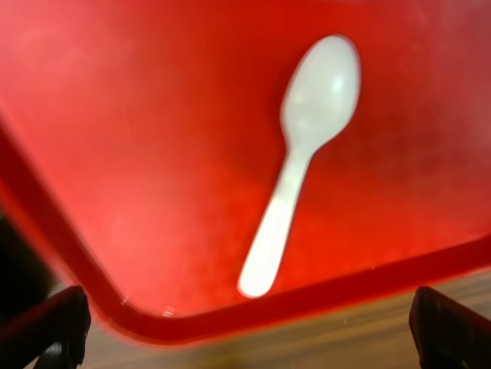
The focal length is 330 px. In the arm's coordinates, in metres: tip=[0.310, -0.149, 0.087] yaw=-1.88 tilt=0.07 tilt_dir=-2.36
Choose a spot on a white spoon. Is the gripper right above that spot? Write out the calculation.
White spoon: pixel (318, 107)
Where the gripper would land: (240, 166)
Gap right in the image ≈ 0.037 m
Gap up in the image ≈ 0.034 m
Image right, in the arm's axes = (cos(yaw), sin(yaw)) = (cos(-1.88), sin(-1.88)) = (-0.304, -0.953)
Image up, in the arm's axes = (-sin(yaw), cos(yaw)) = (0.953, -0.304)
Move = gap right × image right + gap up × image up = 0.037 × (-0.304, -0.953) + 0.034 × (0.953, -0.304) = (0.021, -0.046) m
New position = tip + move = (0.310, -0.149) + (0.021, -0.046) = (0.331, -0.195) m
Distance to move = √(0.021² + (-0.046)²) = 0.051 m
Lined up (within 0.02 m)? 0.051 ≥ 0.02, so no
